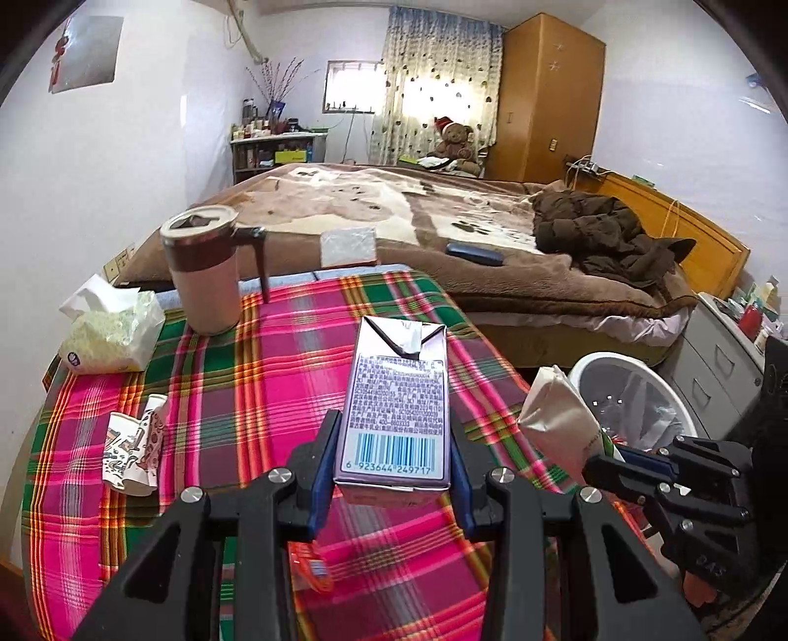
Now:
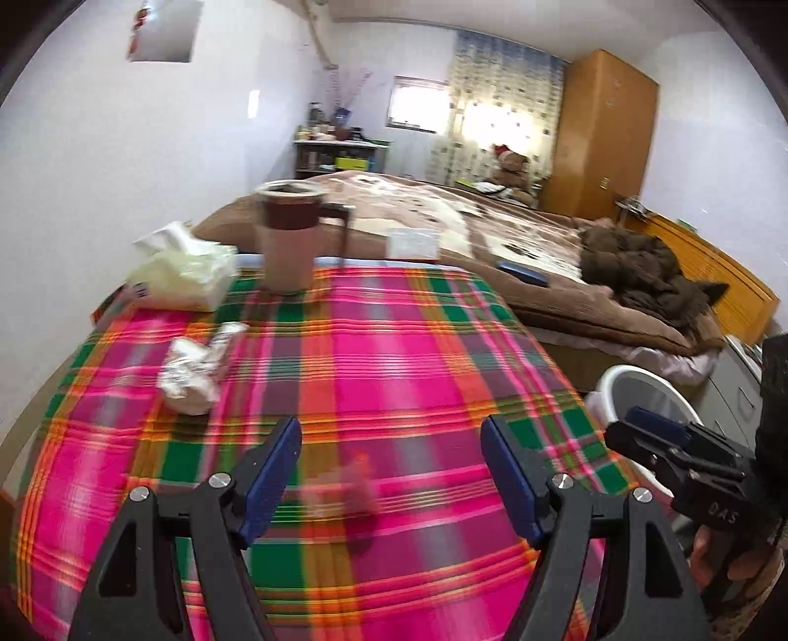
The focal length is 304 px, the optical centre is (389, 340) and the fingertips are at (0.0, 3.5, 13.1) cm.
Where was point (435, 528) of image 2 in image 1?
[393, 588]
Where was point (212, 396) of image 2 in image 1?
[149, 480]
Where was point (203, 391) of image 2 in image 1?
[138, 481]
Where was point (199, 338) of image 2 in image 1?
[134, 406]
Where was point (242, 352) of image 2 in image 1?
[176, 417]
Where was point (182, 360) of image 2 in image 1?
[119, 439]
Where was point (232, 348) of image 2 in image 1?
[160, 421]
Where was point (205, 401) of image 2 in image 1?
[144, 486]
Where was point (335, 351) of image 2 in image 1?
[268, 400]
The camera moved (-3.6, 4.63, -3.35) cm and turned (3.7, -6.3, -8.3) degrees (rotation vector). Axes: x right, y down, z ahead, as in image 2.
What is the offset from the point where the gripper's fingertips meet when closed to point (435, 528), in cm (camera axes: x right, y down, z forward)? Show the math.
Same point in image 1: (393, 588)
Lens distortion: too large to triangulate
Depth by eye ≈ 17.2 cm
Right of the camera ≈ 3.0 cm
Down from the camera ≈ 12.4 cm
Offset = (right, down, depth) − fingertips = (3.0, 12.4, 17.2) − (0.0, 3.5, 13.1) = (3.0, 8.9, 4.1) cm
Between the fingers? no
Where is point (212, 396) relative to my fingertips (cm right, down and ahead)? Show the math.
Same point in image 1: (149, 480)
Lens distortion: too large to triangulate
Depth by eye ≈ 19.7 cm
Right of the camera ≈ -13.3 cm
Down from the camera ≈ 4.2 cm
Offset = (right, down, depth) − fingertips = (-13.3, 4.2, 19.7) − (0.0, 3.5, 13.1) = (-13.3, 0.7, 6.6) cm
Between the fingers? no
